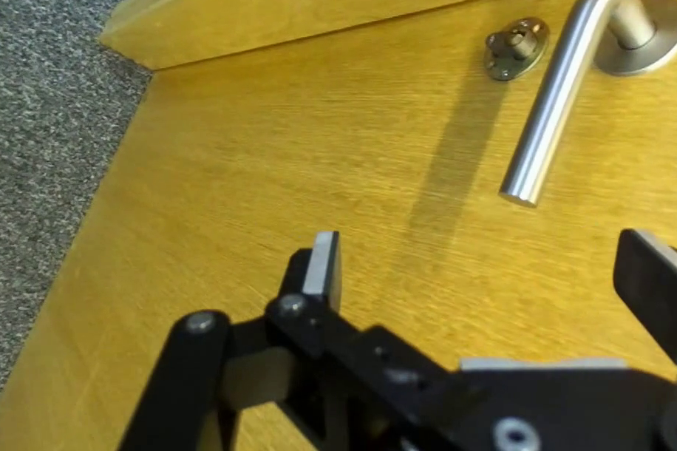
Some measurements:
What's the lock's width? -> approximately 0.032 m
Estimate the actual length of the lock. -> approximately 0.048 m
